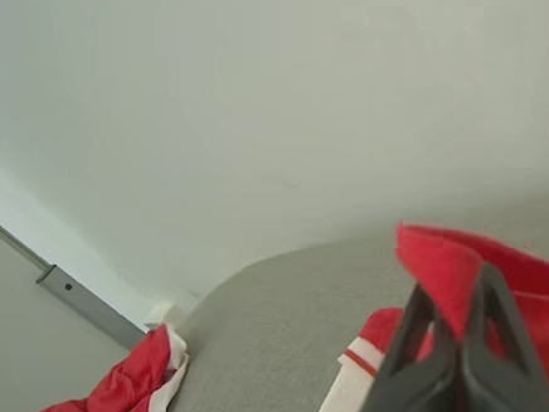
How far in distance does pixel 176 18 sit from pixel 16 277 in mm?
648

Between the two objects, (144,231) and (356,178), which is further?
(144,231)

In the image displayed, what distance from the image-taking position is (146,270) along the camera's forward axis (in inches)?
47.18

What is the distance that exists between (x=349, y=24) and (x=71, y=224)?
0.78 m

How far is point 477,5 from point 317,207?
0.38 m

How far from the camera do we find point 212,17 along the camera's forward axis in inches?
26.73

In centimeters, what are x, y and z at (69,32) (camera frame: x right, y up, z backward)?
(-22.2, 20.0, -82.4)

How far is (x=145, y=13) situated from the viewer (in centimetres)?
72.8

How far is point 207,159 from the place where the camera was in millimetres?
865

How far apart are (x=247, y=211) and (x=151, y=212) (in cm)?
19.2

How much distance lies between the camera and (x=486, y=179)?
625mm

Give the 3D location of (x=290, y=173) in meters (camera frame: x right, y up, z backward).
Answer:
(0.022, 0.040, -0.794)

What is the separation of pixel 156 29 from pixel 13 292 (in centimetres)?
61.5

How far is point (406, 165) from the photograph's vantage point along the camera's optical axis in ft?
2.22

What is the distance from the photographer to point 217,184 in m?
0.90

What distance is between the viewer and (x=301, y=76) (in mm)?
668

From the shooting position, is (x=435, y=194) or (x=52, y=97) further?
(x=52, y=97)

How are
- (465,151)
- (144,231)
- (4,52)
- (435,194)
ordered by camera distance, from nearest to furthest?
1. (465,151)
2. (435,194)
3. (4,52)
4. (144,231)

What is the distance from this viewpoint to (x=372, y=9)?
0.56m

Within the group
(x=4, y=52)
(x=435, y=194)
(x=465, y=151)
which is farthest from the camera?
(x=4, y=52)

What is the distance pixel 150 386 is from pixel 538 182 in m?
0.39

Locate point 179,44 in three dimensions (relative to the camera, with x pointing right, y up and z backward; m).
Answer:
(-0.094, 0.173, -0.734)
